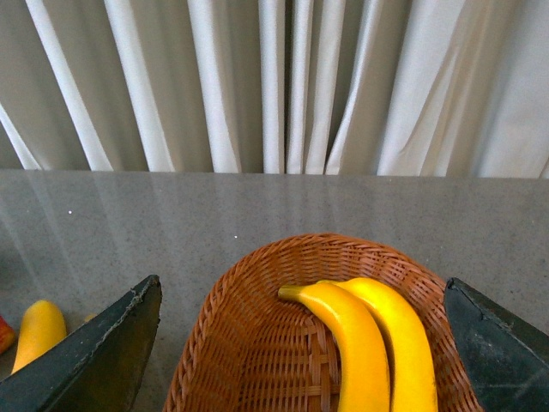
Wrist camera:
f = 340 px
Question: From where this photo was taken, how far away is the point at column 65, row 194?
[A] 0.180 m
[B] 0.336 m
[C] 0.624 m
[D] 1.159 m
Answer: [C] 0.624 m

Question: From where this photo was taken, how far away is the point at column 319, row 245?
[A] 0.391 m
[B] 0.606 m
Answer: [A] 0.391 m

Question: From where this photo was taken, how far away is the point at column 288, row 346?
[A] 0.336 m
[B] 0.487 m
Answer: [A] 0.336 m

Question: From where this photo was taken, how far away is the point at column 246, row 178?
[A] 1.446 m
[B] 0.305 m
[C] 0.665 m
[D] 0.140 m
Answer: [C] 0.665 m

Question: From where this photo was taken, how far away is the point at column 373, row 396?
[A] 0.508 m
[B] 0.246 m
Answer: [B] 0.246 m

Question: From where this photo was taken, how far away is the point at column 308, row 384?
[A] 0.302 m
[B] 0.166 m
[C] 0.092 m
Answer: [A] 0.302 m

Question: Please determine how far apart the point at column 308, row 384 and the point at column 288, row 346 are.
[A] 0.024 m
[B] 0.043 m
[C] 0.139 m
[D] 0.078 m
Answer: [B] 0.043 m

